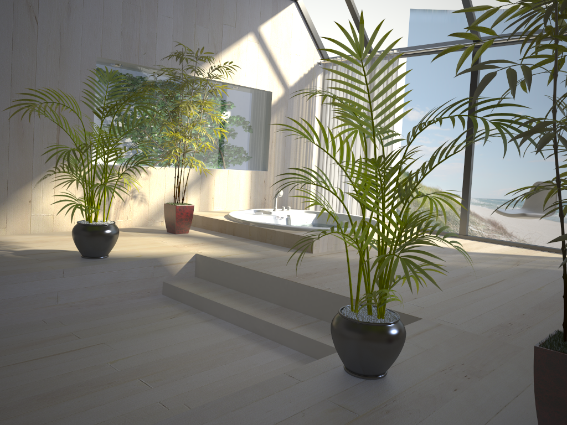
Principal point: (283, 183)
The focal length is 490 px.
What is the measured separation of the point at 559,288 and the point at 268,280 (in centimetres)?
189

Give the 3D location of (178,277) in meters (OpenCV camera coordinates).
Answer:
(-0.76, 0.68, 3.53)

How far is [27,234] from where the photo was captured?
399 cm

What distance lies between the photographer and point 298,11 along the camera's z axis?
20.3 ft

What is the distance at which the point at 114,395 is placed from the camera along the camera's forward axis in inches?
77.7

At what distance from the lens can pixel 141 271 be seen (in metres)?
3.31

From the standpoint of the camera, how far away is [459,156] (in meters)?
14.7

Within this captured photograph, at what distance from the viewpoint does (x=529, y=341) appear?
2130 mm

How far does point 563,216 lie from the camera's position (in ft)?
4.25

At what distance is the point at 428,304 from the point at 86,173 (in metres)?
2.38

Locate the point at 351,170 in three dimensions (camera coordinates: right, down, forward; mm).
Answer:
(229, -41, 1639)

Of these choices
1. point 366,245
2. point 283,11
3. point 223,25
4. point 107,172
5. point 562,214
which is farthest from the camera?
point 283,11

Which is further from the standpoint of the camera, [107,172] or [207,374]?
[107,172]

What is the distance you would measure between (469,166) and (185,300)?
11.3 feet

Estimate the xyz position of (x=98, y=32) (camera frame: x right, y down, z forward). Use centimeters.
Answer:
(-165, -134, 438)

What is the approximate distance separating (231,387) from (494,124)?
151 cm

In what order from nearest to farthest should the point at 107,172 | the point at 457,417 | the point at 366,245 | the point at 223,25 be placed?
the point at 457,417, the point at 366,245, the point at 107,172, the point at 223,25

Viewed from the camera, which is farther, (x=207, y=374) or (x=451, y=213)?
(x=451, y=213)

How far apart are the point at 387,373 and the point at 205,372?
914 mm

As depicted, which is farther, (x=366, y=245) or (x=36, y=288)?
(x=36, y=288)

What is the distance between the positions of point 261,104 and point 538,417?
4.97 m

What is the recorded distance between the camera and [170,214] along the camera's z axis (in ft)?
14.6

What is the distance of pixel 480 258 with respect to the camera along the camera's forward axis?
4144mm
